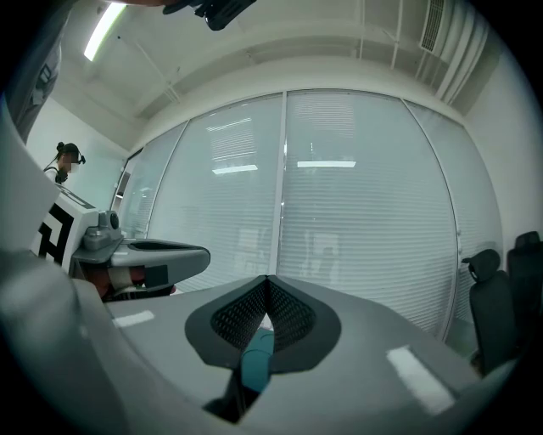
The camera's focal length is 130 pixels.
Q: What's the z-distance of the point at x=216, y=213 from the camera? Answer in millimetres. A rough figure will do. Use a full sentence.
A: Seen from the camera, the point at x=216, y=213 lies at a depth of 676mm.
Q: Figure out the depth difference between the point at x=371, y=241 and the closer point at x=172, y=255
Answer in millimetres. A rough figure will do. Use a full sentence.
A: The offset in depth of the point at x=371, y=241 relative to the point at x=172, y=255 is 369mm.
Q: Depth estimate for the point at x=287, y=96, please. Answer in millimetres. A rough figure will do. Use a full sentence.
A: Relative to the camera, the point at x=287, y=96 sits at a depth of 817mm.
Q: Camera-to-point at x=202, y=245 range? Answer in millimetres. A rough figure will do. Use a full sentence.
A: In this image, the depth of the point at x=202, y=245 is roughly 647mm.
Q: I need the actual distance from the point at x=371, y=241 to the point at x=216, y=213, not the on-screen one. Answer in millimetres. A rough figure will do. Use a full sentence.
A: Taking depth into account, the point at x=371, y=241 and the point at x=216, y=213 are 767mm apart.
Q: Give me the depth of the point at x=222, y=269. Answer in millimetres. A rough figure will do. Use a full sentence.
A: The photo places the point at x=222, y=269 at a depth of 587mm.
Q: how far away is the point at x=305, y=116 from the camera in this shot
Answer in millimetres. A rough figure will do. Use a full sentence.
A: The depth at the point at x=305, y=116 is 712mm.
